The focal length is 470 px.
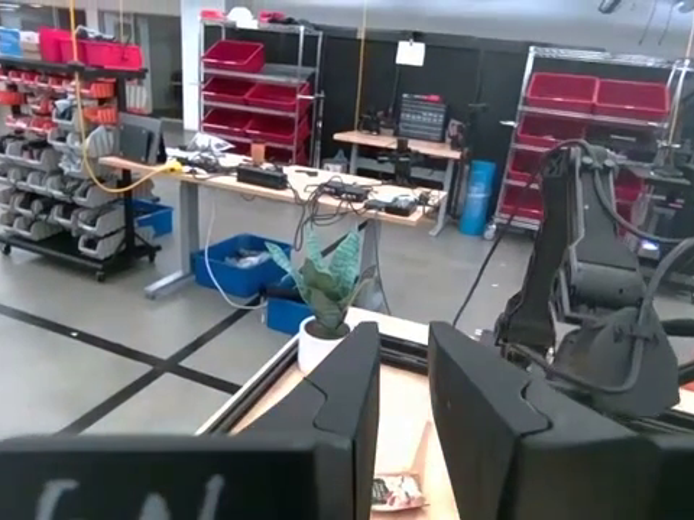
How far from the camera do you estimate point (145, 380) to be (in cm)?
210.2

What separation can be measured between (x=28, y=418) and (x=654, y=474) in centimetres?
226.4

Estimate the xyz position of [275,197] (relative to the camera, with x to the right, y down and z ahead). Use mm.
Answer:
(-342, -302, 2272)

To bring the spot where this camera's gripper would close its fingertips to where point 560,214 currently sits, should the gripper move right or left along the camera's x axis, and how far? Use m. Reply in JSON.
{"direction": "right", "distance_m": 0.274}

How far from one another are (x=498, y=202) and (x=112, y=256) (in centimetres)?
334.0

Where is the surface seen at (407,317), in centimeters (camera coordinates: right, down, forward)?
(37.3, 35.3, 287.8)

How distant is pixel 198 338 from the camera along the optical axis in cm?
246.2

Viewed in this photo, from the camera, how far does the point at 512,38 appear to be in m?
4.46

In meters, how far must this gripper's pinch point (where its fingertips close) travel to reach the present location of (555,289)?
0.38

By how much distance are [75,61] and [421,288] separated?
8.194ft

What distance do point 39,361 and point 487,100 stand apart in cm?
408.9

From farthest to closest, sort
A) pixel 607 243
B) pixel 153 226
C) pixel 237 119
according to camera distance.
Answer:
pixel 237 119, pixel 153 226, pixel 607 243

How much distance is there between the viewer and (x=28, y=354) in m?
2.20

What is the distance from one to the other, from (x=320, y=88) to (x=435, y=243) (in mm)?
2158

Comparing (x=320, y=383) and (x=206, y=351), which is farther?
(x=206, y=351)

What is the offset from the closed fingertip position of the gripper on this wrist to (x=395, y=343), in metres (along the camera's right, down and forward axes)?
(0.079, 0.139, 0.781)

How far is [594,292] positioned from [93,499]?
0.45m

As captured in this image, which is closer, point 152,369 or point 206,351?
point 152,369

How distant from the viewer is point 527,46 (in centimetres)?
426.0

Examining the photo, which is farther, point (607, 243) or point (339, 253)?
point (339, 253)

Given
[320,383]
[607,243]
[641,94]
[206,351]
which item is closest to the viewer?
[320,383]

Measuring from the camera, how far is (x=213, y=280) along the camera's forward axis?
2.93 m

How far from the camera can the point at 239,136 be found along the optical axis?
509.4cm

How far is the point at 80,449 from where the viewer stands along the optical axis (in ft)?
0.11

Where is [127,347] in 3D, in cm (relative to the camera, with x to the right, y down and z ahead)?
(-108.1, 43.3, 233.6)

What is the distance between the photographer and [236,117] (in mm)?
5162

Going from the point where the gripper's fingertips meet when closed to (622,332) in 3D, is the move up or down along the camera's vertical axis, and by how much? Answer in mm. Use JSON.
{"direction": "down", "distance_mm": 37}
